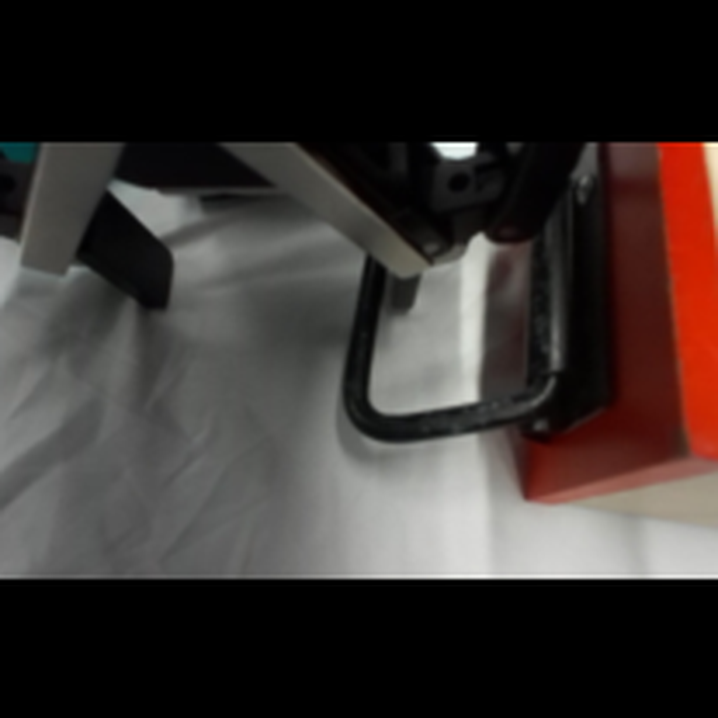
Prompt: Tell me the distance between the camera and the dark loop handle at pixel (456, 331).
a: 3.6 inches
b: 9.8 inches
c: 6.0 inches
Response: c

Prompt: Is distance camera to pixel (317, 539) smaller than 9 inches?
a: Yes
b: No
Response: a

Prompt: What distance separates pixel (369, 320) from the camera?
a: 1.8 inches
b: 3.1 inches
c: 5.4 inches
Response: c

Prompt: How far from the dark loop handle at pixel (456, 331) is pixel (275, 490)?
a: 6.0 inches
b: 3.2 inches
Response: b

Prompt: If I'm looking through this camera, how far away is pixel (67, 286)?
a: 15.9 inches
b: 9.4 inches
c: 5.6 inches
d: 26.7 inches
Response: c

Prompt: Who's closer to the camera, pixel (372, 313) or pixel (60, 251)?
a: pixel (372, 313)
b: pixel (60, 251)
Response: b

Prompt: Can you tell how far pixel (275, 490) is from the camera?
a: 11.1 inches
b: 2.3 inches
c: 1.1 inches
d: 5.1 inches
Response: d

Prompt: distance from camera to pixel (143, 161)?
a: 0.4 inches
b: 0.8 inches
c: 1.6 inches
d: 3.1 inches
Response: d

